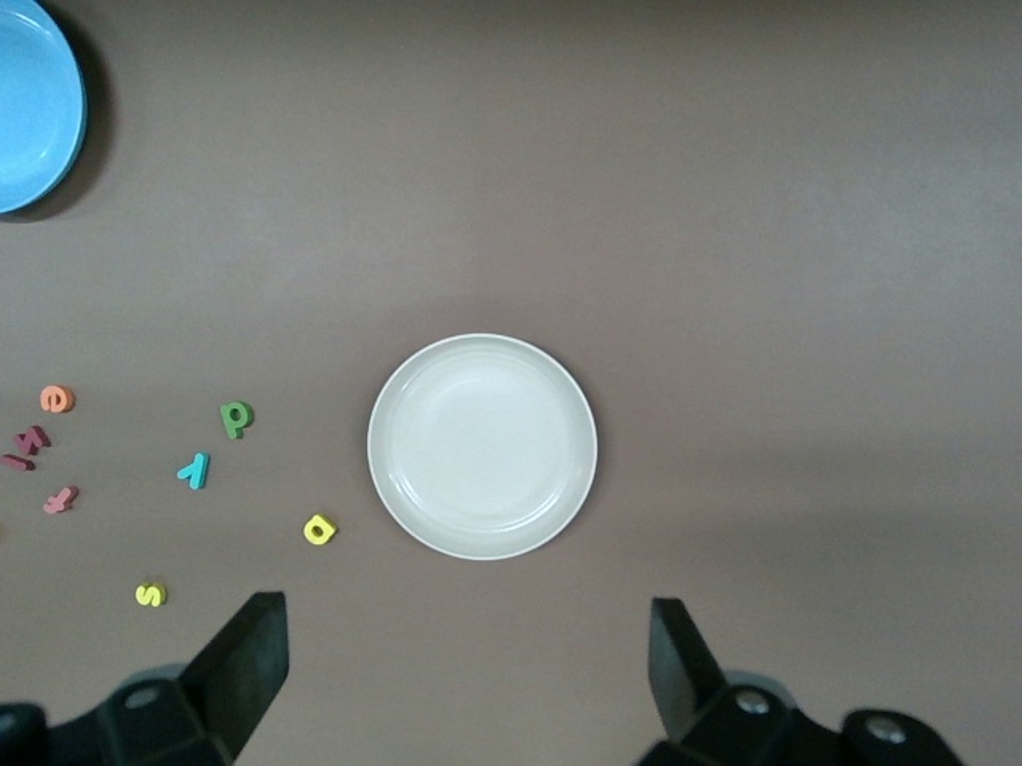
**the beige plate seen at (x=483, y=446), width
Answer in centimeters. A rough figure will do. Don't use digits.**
Twenty centimetres

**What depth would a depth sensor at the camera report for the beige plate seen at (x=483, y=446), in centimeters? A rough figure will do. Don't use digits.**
Fifty-five centimetres

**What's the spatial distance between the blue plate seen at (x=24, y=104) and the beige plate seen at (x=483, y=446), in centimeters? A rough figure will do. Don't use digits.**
Fifty-one centimetres

